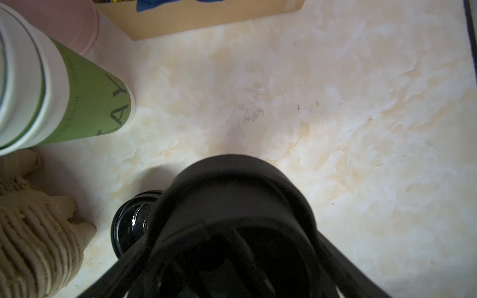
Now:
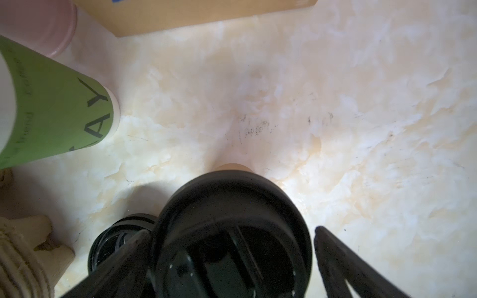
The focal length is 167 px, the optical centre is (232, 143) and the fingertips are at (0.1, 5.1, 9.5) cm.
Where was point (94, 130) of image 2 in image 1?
[117, 117]
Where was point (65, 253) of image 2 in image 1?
[89, 227]
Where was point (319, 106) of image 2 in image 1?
[306, 95]
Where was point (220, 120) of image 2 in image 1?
[222, 109]
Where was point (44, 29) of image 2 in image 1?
[74, 35]
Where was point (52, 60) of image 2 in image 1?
[86, 59]
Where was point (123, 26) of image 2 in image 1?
[139, 31]
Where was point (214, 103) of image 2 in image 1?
[216, 95]
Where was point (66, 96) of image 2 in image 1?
[98, 87]
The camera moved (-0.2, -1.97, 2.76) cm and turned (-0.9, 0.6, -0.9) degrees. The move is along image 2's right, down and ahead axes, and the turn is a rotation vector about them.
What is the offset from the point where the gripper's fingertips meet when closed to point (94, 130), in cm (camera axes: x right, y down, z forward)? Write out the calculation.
In image 1: (117, 117)
Lens distortion: small
Without the rotation = (117, 117) rotated by (0.9, -0.6, 0.9) degrees = (115, 112)
Shift in x = 115 - 94 = 21 px
Pixels from centre = 115 - 232 = -117 px
Depth = (focal length * move right - pixels from centre * move ahead) / shift = (167 * (-0.2) - (-117) * 2.76) / 21 = (-33.4 - (-322.92)) / 21 = 289.52 / 21 = 13.8 cm
Right of the camera = (x - centre x) * depth / focal length = (94 - 232) * 13.8 / 167 = -11.4 cm
Down from the camera = (y - centre y) * depth / focal length = (130 - 143) * 13.8 / 167 = -1.1 cm
From the fingertips = (right, down, depth) - fingertips = (-11.4, -1.1, 13.8) - (0.1, 5.1, 9.5) = (-11.5, -6.2, 4.3) cm
Is that point where the fingertips would close? no
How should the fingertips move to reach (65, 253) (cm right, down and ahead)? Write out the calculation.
In image 1: (89, 227)
Lens distortion: small
Without the rotation = (89, 227) rotated by (0.9, -0.6, 0.9) degrees = (86, 222)
Shift in y = 222 - 253 = -31 px
Pixels from centre = 222 - 143 = 79 px
Depth = (focal length * move down - pixels from centre * move ahead) / shift = (167 * (-1.97) - 79 * 2.76) / (-31) = (-328.99 - 218.04) / (-31) = -547.03 / (-31) = 17.6 cm
Right of the camera ~ -17.6 cm
Down from the camera ~ 10.9 cm
From the fingertips = (right, down, depth) - fingertips = (-17.6, 10.9, 17.6) - (0.1, 5.1, 9.5) = (-17.7, 5.8, 8.1) cm
Is that point where the fingertips would close? no
